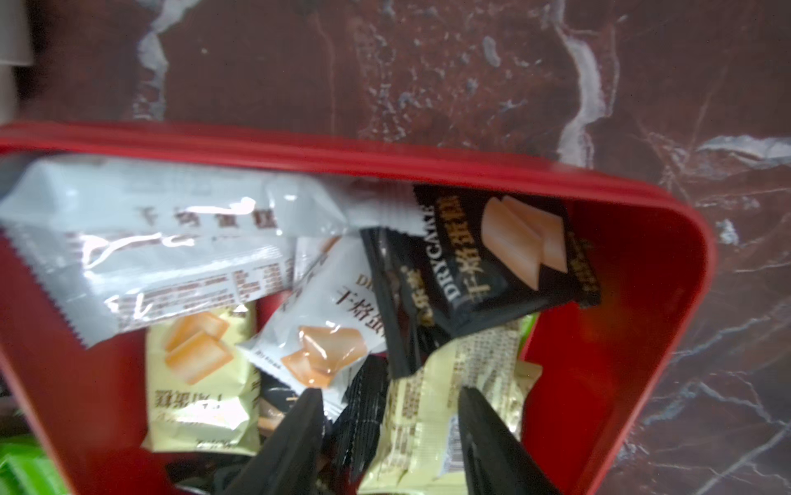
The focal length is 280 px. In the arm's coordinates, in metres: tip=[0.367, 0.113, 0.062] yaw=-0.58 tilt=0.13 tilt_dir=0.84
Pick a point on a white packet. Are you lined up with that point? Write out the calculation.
White packet: at (314, 342)
Spot straight below the gripper: (388, 314)
Offset right in the image ≈ -0.028 m
Offset up in the image ≈ 0.012 m, after correcting for the viewing angle (in raw pixels, the point is below the landing spot)
Image right, in the arm's axes = (cos(yaw), sin(yaw)) = (cos(-0.58), sin(-0.58)) = (0.836, -0.548)
Image up, in the arm's axes = (-sin(yaw), cos(yaw)) = (0.548, 0.836)
Move = offset right * image right + offset up * image up = -0.028 * (0.836, -0.548) + 0.012 * (0.548, 0.836) = (-0.017, 0.025) m
Target = tip + move = (0.367, 0.113) + (-0.017, 0.025) = (0.350, 0.138) m
Distance to move = sqrt((-0.017)^2 + 0.025^2) = 0.030 m
Lined up (within 0.02 m)? 0.030 >= 0.02, so no
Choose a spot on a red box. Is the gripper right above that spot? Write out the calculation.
Red box: at (602, 349)
Spot straight below the gripper: (388, 314)
Offset right in the image ≈ 0.073 m
Offset up in the image ≈ 0.016 m, after correcting for the viewing angle (in raw pixels, the point is below the landing spot)
Image right, in the arm's axes = (cos(yaw), sin(yaw)) = (cos(-0.58), sin(-0.58)) = (0.836, -0.548)
Image up, in the arm's axes = (-sin(yaw), cos(yaw)) = (0.548, 0.836)
Move = offset right * image right + offset up * image up = 0.073 * (0.836, -0.548) + 0.016 * (0.548, 0.836) = (0.070, -0.027) m
Target = tip + move = (0.367, 0.113) + (0.070, -0.027) = (0.437, 0.086) m
Distance to move = sqrt(0.070^2 + (-0.027)^2) = 0.075 m
Lined up (within 0.02 m)? 0.075 >= 0.02, so no
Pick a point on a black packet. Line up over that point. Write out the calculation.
Black packet: at (451, 289)
Spot straight below the gripper: (388, 314)
Offset right in the image ≈ 0.016 m
Offset up in the image ≈ 0.043 m
Image right, in the arm's axes = (cos(yaw), sin(yaw)) = (cos(-0.58), sin(-0.58)) = (0.836, -0.548)
Image up, in the arm's axes = (-sin(yaw), cos(yaw)) = (0.548, 0.836)
Move = offset right * image right + offset up * image up = 0.016 * (0.836, -0.548) + 0.043 * (0.548, 0.836) = (0.037, 0.027) m
Target = tip + move = (0.367, 0.113) + (0.037, 0.027) = (0.404, 0.140) m
Distance to move = sqrt(0.037^2 + 0.027^2) = 0.046 m
Lined up already (within 0.02 m)? 0.046 >= 0.02, so no
